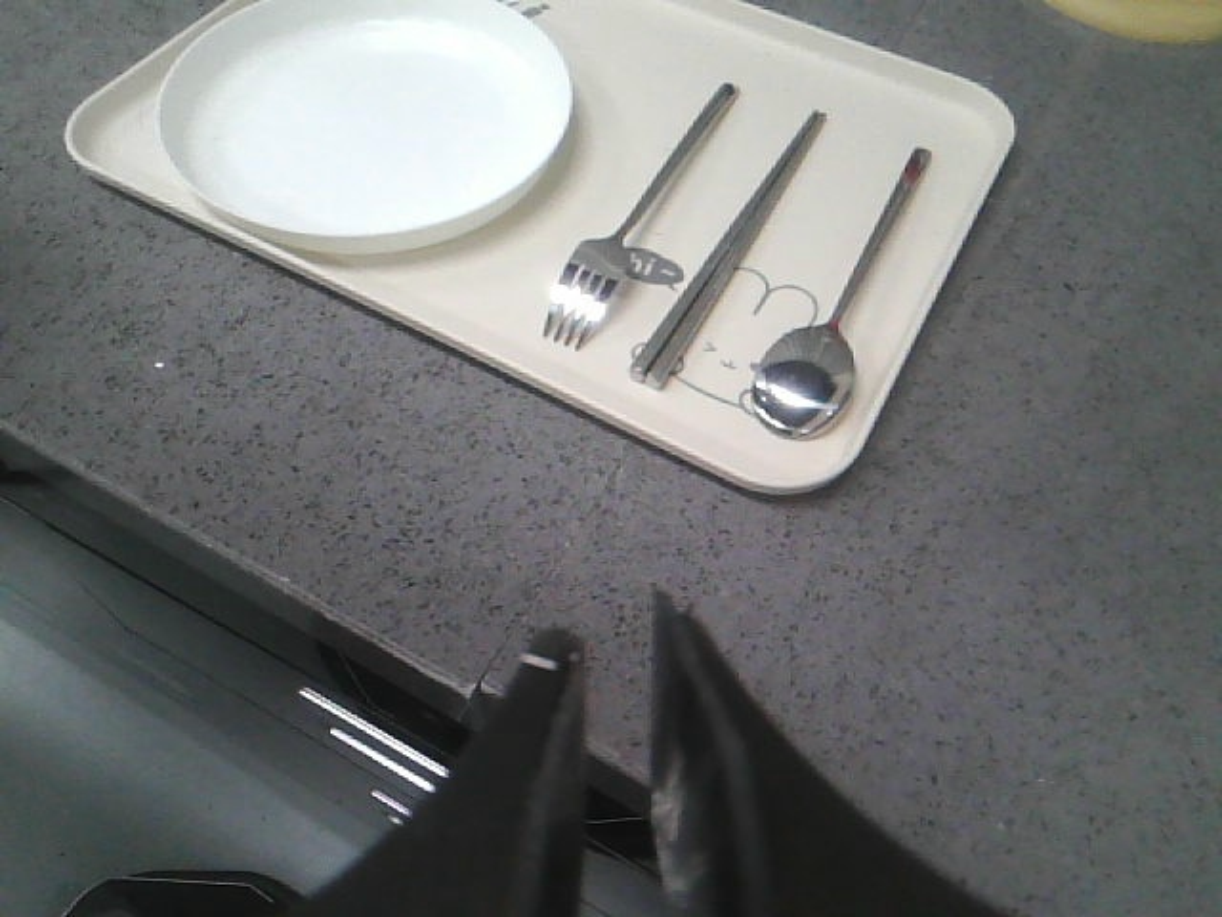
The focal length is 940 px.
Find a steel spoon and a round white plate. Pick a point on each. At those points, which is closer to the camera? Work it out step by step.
Steel spoon: at (804, 381), depth ≈ 36.3 cm
Round white plate: at (337, 125), depth ≈ 44.3 cm
Compare the depths: 36.3 < 44.3
Answer: steel spoon
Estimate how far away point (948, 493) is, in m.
0.346
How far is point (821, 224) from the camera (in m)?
0.422
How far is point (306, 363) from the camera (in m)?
0.370
